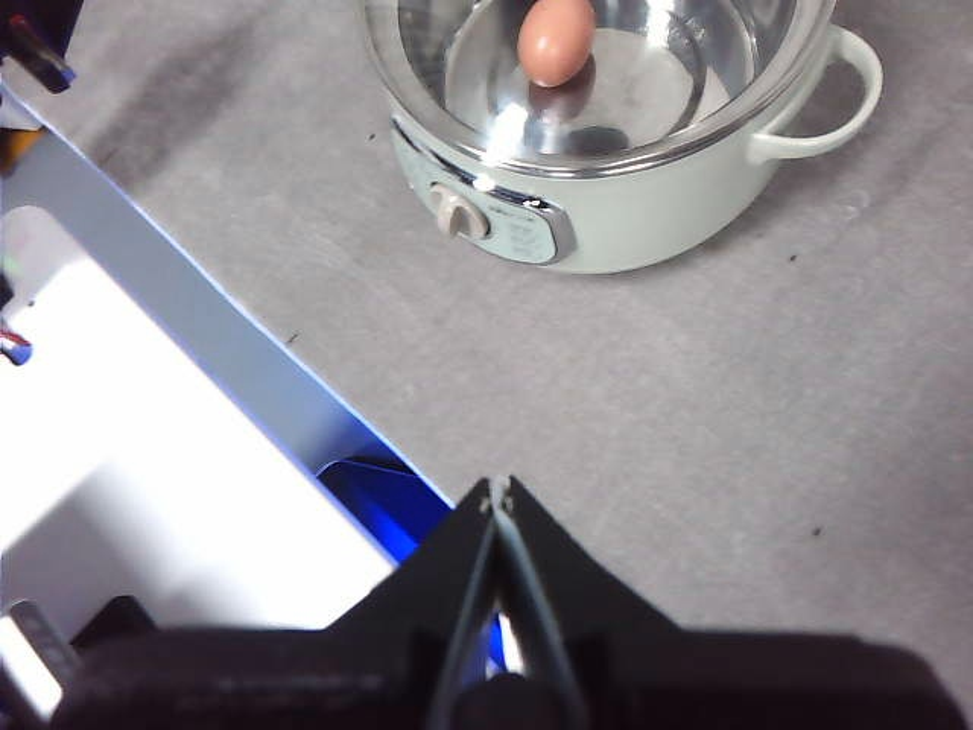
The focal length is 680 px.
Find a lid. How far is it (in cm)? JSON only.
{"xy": [677, 72], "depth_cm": 44.0}
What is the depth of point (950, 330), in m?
0.404
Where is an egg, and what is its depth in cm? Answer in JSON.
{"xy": [555, 38], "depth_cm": 40.7}
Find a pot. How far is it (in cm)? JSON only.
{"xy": [602, 174], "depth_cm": 31.7}
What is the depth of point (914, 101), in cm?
44.5
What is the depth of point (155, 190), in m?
0.516
